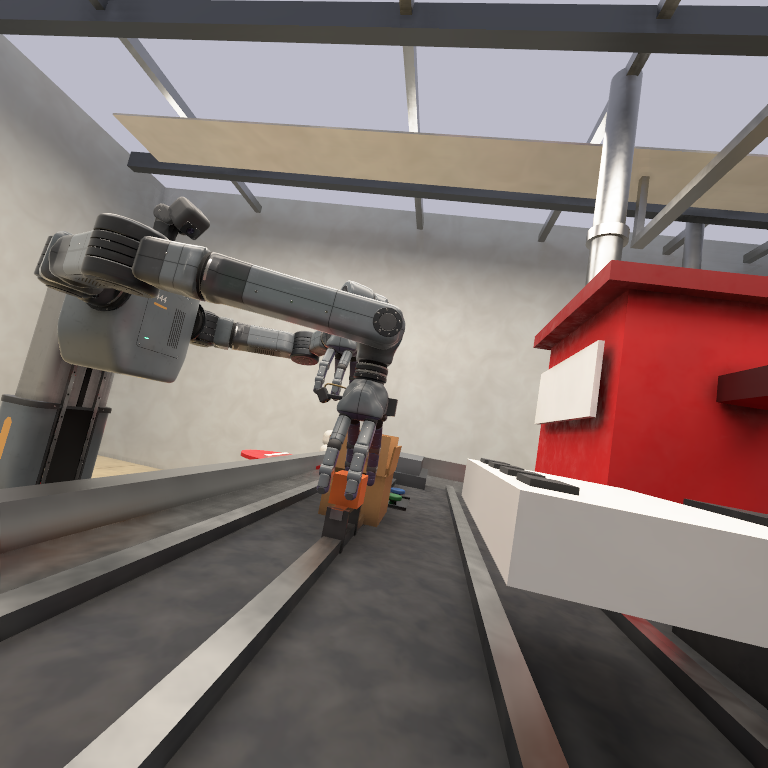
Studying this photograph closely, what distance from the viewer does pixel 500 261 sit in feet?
16.546

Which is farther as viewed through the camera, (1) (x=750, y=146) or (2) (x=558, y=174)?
(2) (x=558, y=174)

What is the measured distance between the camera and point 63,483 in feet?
1.747

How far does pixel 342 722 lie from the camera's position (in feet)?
0.853

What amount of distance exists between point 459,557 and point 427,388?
14.013 feet

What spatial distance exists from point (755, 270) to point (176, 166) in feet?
23.812

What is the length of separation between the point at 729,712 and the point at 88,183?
657.9 centimetres

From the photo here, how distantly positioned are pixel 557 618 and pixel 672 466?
390mm

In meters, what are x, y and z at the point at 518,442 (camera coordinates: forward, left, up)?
(4.685, -1.678, -0.730)

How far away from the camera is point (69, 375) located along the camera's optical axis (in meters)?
0.993

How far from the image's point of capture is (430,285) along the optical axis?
5.121m

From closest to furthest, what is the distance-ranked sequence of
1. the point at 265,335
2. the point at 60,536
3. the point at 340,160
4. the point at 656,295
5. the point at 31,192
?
1. the point at 60,536
2. the point at 656,295
3. the point at 265,335
4. the point at 340,160
5. the point at 31,192

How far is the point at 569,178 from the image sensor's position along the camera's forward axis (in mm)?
3506

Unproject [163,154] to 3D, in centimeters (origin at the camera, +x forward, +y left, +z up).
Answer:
(429.0, 252.0, 262.2)

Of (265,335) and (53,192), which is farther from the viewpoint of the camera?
(53,192)

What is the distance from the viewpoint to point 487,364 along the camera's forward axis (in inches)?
191.76

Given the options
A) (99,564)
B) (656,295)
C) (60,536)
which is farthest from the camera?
(656,295)

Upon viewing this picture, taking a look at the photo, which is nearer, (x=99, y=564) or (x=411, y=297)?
(x=99, y=564)

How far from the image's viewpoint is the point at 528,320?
4883 mm

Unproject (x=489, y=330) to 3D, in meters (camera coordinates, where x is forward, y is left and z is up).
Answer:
(4.930, -1.385, 0.703)

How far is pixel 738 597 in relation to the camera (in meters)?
0.184

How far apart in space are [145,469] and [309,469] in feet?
15.319

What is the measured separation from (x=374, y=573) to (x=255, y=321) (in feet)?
17.414
